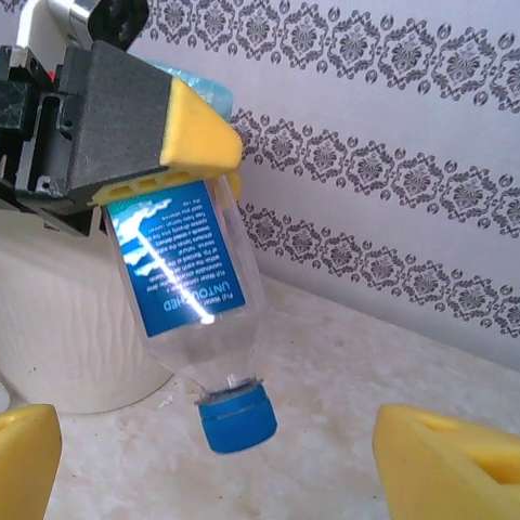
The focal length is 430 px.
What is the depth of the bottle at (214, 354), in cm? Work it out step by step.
Actual span ~ 10.7 cm
Edges: (164, 190), (243, 449)
Apparent span = sqrt((243 - 164)**2 + (449 - 190)**2) = 271 px
Distance from the camera = focal length * actual span / apparent span = 430 * 10.7 / 271 = 17.0 cm
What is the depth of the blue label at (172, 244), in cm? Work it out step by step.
Actual span ~ 5.3 cm
Edges: (156, 192), (197, 321)
Apparent span = sqrt((197 - 156)**2 + (321 - 192)**2) = 135 px
Distance from the camera = focal length * actual span / apparent span = 430 * 5.3 / 135 = 16.9 cm
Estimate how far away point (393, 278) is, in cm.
59.9
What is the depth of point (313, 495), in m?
0.39
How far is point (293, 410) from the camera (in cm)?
47.1
